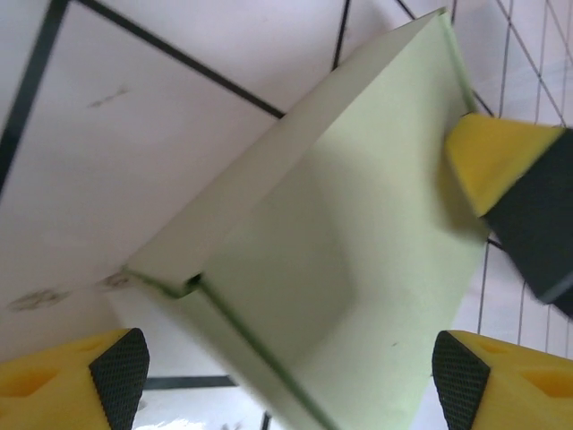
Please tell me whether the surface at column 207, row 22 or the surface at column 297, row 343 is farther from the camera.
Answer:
the surface at column 207, row 22
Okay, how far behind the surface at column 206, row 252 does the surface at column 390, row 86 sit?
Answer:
4.0 cm
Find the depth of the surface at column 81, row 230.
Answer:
9.4 cm
